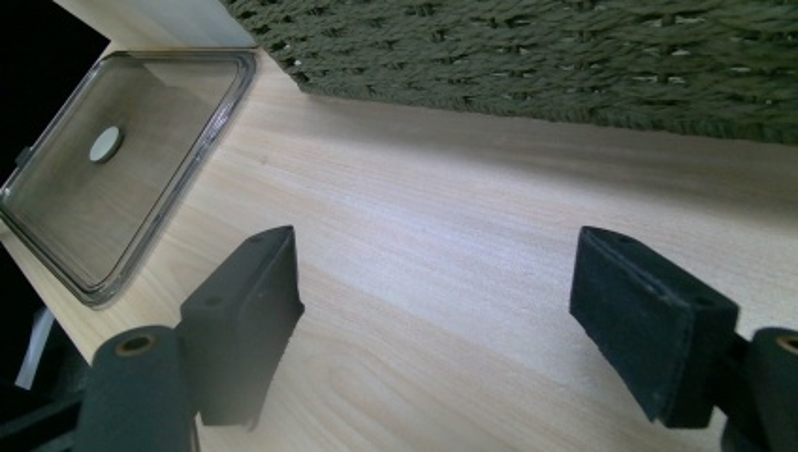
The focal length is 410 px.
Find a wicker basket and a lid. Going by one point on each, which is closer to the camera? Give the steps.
Wicker basket: at (680, 66), depth ≈ 11.2 cm
Lid: at (98, 179), depth ≈ 33.4 cm
Comparison: 11.2 < 33.4
Closer: wicker basket
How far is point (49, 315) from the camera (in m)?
1.191
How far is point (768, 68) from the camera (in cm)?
10.2
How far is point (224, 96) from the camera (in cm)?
29.1
